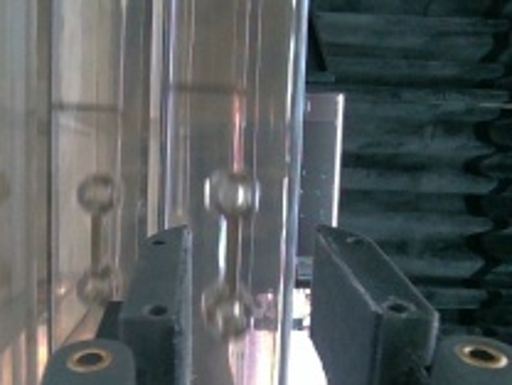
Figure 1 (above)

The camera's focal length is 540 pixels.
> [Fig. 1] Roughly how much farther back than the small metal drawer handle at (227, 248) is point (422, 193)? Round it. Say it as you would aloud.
One hundred seventy-eight centimetres.
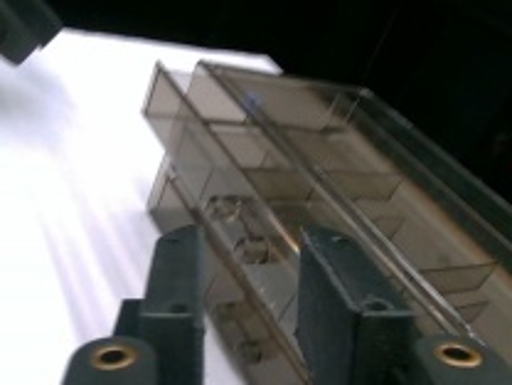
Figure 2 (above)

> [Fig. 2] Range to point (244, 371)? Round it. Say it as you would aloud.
Twenty-six centimetres.
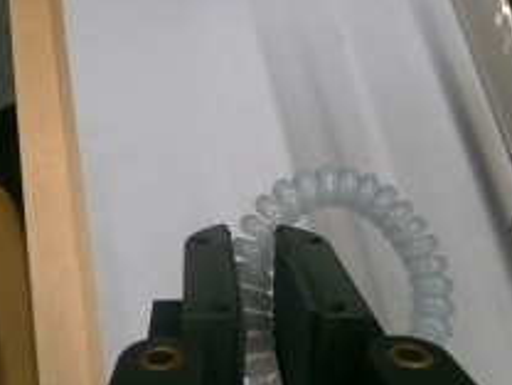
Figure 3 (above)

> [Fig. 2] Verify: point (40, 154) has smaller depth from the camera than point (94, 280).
Nope.
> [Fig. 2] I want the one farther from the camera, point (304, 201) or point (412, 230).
Point (412, 230).
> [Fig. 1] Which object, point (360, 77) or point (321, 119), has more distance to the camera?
Point (360, 77).
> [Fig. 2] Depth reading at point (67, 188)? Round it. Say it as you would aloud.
Thirty-three centimetres.
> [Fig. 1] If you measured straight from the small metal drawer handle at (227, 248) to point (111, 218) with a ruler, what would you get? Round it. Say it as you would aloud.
Three centimetres.
